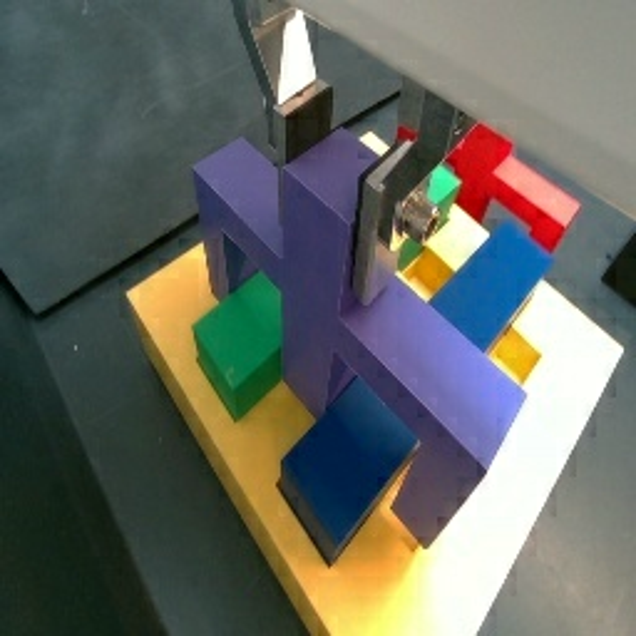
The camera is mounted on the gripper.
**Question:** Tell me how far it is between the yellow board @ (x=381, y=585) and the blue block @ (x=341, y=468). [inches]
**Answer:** About 1.8 in apart.

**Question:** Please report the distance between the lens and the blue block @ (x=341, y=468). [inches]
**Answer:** Around 6.8 in.

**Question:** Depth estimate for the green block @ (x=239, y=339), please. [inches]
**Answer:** The depth is 7.9 in.

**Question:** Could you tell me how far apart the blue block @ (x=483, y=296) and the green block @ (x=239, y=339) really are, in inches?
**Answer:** Roughly 5.6 in in a straight line.

